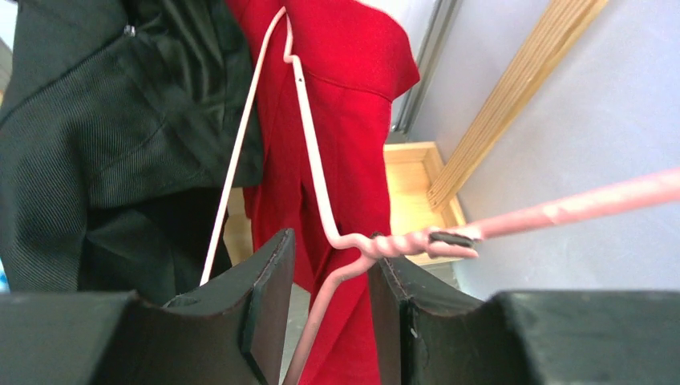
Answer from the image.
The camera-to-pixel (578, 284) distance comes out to 0.401 m.
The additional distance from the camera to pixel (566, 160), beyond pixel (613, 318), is 0.361 m.
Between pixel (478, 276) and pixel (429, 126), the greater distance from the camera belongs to pixel (429, 126).
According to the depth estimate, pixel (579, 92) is 0.365 m from the camera.
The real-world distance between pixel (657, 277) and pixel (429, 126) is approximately 0.472 m.
